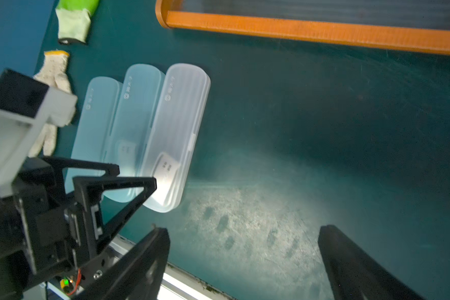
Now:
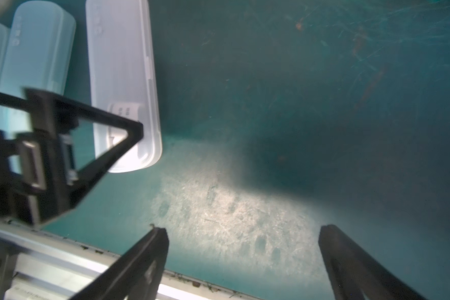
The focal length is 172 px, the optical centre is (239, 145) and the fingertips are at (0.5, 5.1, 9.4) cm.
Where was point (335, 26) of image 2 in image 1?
[397, 100]
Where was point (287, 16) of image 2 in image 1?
[350, 88]
